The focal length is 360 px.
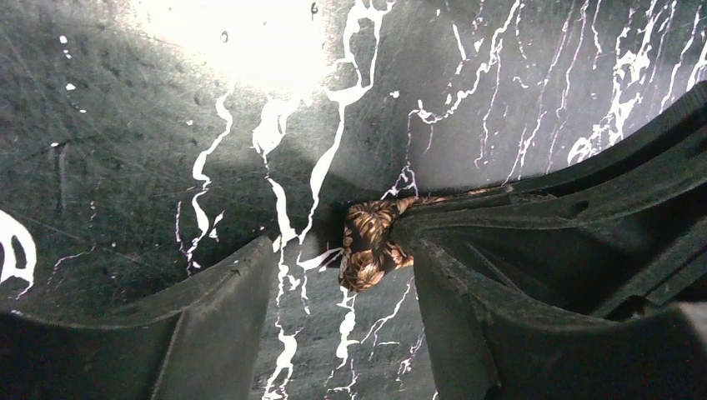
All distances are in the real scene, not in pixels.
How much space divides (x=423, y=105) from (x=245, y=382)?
133 millimetres

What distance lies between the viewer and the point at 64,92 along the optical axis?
0.10 m

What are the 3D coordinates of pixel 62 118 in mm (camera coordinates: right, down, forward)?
(-83, -25, 104)

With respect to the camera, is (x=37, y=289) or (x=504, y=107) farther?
(x=504, y=107)

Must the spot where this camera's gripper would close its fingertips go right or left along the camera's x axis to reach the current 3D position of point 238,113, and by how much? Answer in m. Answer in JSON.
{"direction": "left", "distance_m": 0.036}

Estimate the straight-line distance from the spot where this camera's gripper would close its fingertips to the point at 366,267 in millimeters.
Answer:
15

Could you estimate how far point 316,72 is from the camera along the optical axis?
13.7cm

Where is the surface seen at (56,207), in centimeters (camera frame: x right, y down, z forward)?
(-9.0, 0.1, 11.0)

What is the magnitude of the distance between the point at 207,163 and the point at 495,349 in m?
0.11

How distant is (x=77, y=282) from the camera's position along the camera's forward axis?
12.0 cm

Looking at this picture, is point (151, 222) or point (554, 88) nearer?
point (151, 222)

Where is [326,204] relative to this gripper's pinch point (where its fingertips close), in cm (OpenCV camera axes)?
(-0.7, -1.7, 0.9)

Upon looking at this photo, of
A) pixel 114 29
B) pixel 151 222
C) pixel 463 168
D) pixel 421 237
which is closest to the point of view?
pixel 114 29

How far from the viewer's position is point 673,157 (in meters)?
0.10

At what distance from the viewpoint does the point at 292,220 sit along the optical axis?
0.15m

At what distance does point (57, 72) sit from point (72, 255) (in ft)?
0.19

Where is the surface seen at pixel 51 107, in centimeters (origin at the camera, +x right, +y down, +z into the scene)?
(-8.4, -2.8, 10.2)

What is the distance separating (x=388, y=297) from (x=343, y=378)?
53 millimetres

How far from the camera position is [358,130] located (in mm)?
154

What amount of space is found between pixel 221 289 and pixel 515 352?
68mm

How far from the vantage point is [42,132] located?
10.3cm

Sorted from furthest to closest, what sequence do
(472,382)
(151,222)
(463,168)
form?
(463,168)
(151,222)
(472,382)

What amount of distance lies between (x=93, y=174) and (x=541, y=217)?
5.58 inches

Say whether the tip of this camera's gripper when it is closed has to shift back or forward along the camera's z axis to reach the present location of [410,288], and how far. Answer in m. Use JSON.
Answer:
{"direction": "forward", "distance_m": 0.056}

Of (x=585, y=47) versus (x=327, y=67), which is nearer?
(x=327, y=67)

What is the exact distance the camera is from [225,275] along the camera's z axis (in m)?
0.10

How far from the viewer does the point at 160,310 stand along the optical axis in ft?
0.25
